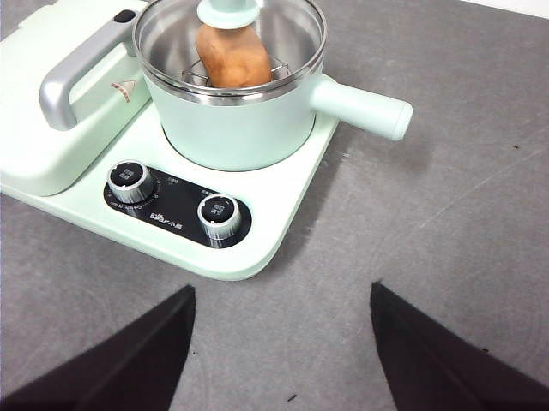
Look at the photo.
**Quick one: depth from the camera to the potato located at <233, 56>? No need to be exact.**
Approx. 0.32 m

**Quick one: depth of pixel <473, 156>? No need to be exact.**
Approx. 0.44 m

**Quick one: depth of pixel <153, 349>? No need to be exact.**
Approx. 0.09 m

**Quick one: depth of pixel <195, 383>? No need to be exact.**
Approx. 0.31 m

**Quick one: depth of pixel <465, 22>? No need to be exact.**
Approx. 0.58 m

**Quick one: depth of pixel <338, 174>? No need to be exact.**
Approx. 0.42 m

